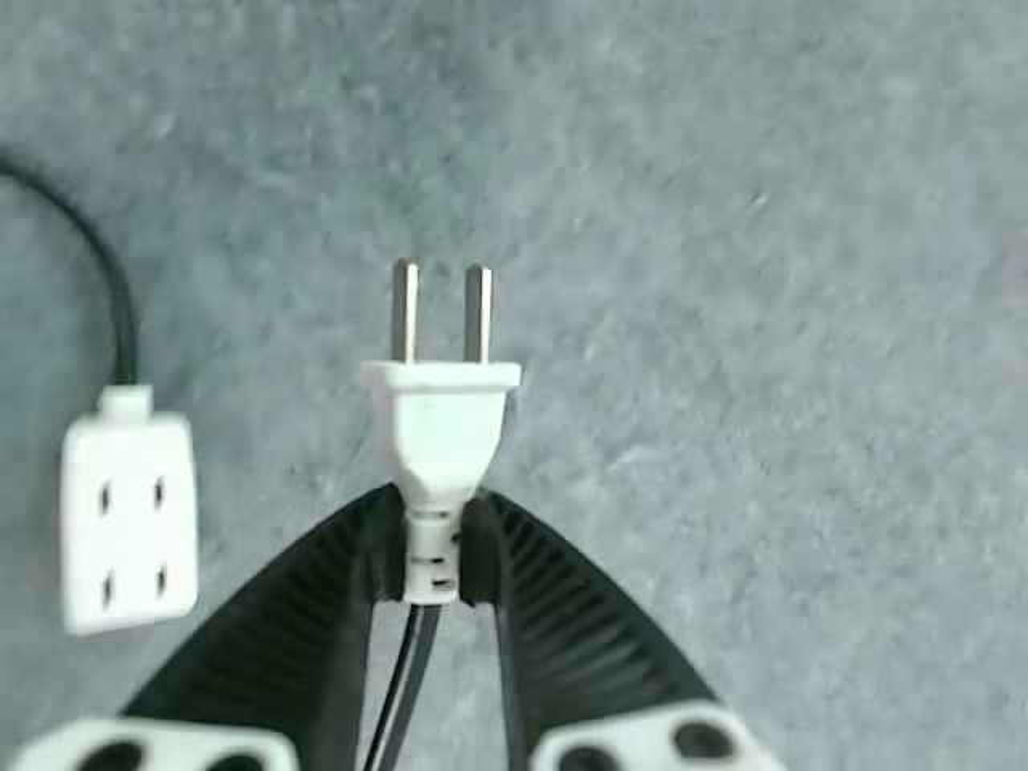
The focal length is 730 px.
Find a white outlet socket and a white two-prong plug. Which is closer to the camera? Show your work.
White outlet socket: at (130, 524), depth ≈ 19.4 cm
White two-prong plug: at (436, 405), depth ≈ 12.6 cm
Comparison: 12.6 < 19.4
Answer: white two-prong plug
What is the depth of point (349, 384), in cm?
23.1
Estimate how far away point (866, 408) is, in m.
0.31
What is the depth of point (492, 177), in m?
0.25
